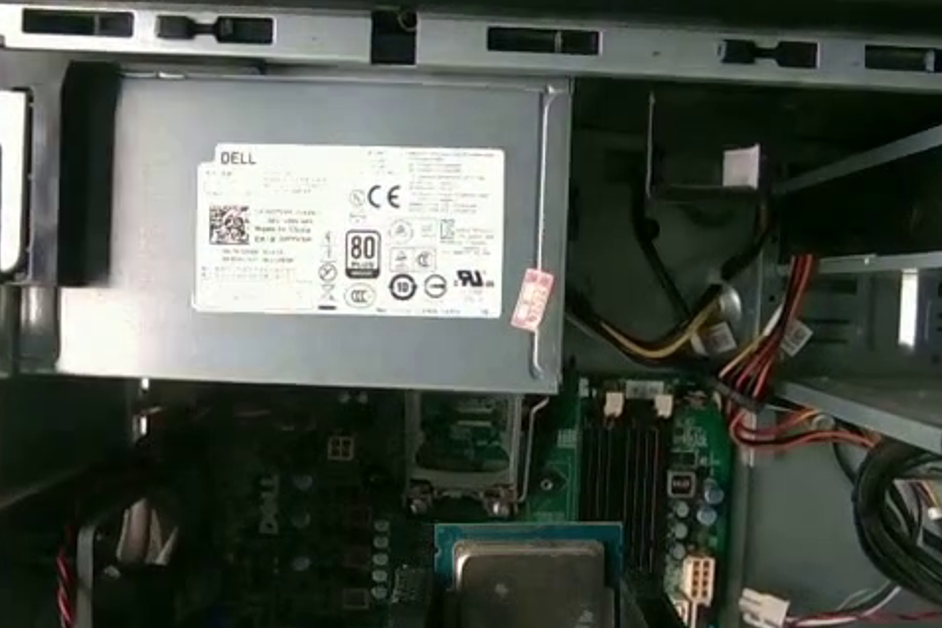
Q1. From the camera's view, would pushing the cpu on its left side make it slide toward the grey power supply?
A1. no

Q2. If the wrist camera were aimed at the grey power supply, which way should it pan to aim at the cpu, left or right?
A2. right

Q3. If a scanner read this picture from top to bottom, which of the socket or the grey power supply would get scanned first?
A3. the grey power supply

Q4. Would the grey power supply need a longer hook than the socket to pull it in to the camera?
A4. no

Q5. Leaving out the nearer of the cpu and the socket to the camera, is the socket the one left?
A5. yes

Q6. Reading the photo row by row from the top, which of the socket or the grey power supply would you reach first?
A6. the grey power supply

